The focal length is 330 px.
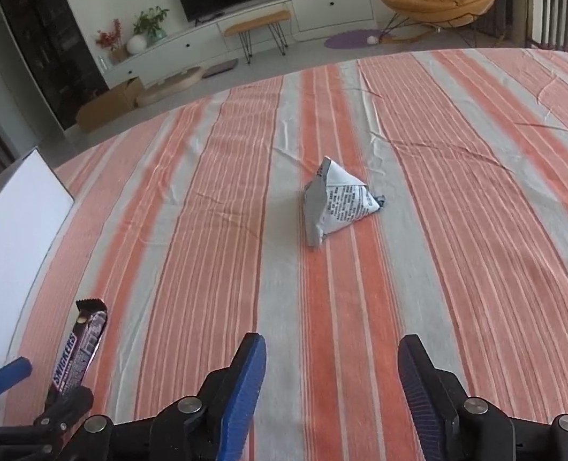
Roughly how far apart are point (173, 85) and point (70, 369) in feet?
8.522

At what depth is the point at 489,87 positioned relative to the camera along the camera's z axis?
0.988ft

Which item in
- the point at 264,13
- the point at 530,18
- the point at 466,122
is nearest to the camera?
the point at 466,122

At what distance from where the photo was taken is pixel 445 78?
33.4 cm

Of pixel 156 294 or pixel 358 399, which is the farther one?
pixel 156 294

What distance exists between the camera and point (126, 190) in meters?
0.359

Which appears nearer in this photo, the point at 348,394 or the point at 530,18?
the point at 348,394

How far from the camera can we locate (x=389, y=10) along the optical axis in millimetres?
2103

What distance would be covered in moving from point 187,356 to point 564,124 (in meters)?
0.386

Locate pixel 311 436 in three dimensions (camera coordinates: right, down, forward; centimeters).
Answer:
(1.1, 9.8, 13.6)

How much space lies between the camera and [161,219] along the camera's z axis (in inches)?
11.55

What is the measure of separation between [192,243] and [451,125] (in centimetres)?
24.9

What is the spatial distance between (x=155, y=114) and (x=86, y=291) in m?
2.288

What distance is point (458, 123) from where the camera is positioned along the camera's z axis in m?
0.265

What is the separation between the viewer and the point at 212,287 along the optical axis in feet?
0.719

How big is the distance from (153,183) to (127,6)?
9.865ft

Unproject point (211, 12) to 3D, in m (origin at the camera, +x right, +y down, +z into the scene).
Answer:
(-0.671, -1.840, 2.306)

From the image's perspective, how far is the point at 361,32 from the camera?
2173 mm

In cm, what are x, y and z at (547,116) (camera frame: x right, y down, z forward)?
(26.1, -12.6, 24.3)

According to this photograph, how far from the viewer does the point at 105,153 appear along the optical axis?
48.4 centimetres

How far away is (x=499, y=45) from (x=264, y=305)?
235.1 centimetres

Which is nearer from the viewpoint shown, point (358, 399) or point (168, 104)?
point (358, 399)

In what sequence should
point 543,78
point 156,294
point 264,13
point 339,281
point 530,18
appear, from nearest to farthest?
point 339,281, point 156,294, point 543,78, point 530,18, point 264,13
